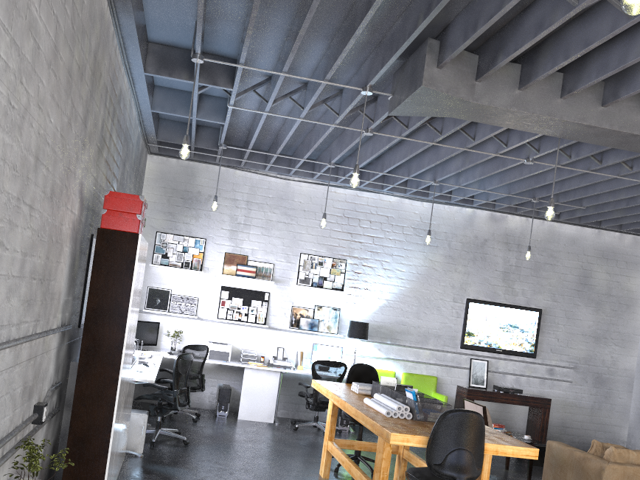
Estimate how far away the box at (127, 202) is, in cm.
453.3
